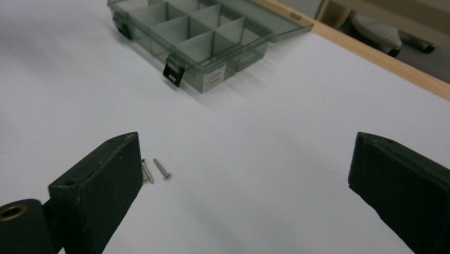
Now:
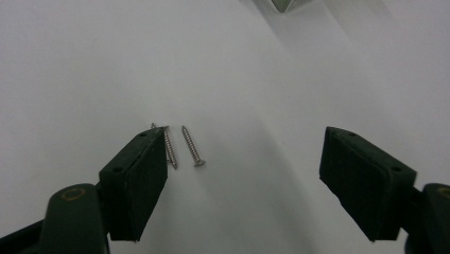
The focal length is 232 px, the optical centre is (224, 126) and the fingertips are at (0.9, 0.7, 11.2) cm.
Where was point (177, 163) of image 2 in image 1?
[154, 180]
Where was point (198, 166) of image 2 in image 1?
[167, 179]
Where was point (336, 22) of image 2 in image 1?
[235, 92]
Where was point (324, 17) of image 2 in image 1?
[227, 91]
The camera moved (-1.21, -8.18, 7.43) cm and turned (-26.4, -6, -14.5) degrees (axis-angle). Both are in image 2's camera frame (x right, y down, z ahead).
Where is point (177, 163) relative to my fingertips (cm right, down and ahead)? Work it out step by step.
Match in image 1: (154, 180)
Lens distortion: small
Corrected for the turn = (154, 180) rotated by (26.4, 6, 14.5) degrees = (182, 56)
Disparity in y = 56 - 163 = -107 px
Pixels from centre = 56 - 126 = -70 px
Depth = (focal length × move down - pixels from centre × move ahead) / disparity = (232 × (-8.18) - (-70) × 7.43) / (-107) = (-1897.76 - (-520.1)) / (-107) = -1377.66 / (-107) = 12.9 cm
Right of the camera = (x - centre x) × depth / focal length = (177 - 224) × 12.9 / 232 = -2.6 cm
Down from the camera = (y - centre y) × depth / focal length = (163 - 126) × 12.9 / 232 = 2.1 cm
Offset = (right, down, depth) - fingertips = (-2.6, 2.1, 12.9) - (0.9, 0.7, 11.2) = (-3.5, 1.4, 1.7) cm
Between the fingers? no
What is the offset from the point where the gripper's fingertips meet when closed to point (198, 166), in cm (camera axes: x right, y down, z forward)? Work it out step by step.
Match in image 1: (167, 179)
Lens distortion: small
Corrected for the turn = (167, 179) rotated by (26.4, 6, 14.5) degrees = (194, 58)
Disparity in y = 58 - 166 = -108 px
Pixels from centre = 58 - 126 = -68 px
Depth = (focal length × move down - pixels from centre × move ahead) / disparity = (232 × (-8.18) - (-68) × 7.43) / (-108) = (-1897.76 - (-505.24)) / (-108) = -1392.52 / (-108) = 12.9 cm
Right of the camera = (x - centre x) × depth / focal length = (198 - 224) × 12.9 / 232 = -1.4 cm
Down from the camera = (y - centre y) × depth / focal length = (166 - 126) × 12.9 / 232 = 2.2 cm
Offset = (right, down, depth) - fingertips = (-1.4, 2.2, 12.9) - (0.9, 0.7, 11.2) = (-2.3, 1.5, 1.7) cm
Between the fingers? no
